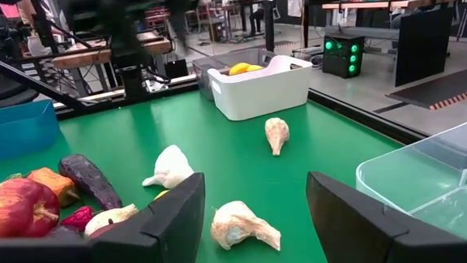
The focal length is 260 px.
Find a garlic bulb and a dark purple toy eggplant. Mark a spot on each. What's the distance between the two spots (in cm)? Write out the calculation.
Garlic bulb: pixel (237, 224), depth ≈ 24.9 cm
Dark purple toy eggplant: pixel (78, 169), depth ≈ 35.5 cm
Offset in the image plane ≈ 21.5 cm
Depth offset = 35.5 - 24.9 = 10.6 cm
Total distance = sqrt(offset in the image plane^2 + depth offset^2) = sqrt(21.5^2 + 10.6^2) = 24.0 cm
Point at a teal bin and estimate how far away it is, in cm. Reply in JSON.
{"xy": [13, 131], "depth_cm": 49.3}
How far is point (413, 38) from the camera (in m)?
2.64
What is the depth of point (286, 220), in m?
0.29
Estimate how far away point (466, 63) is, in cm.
318.9
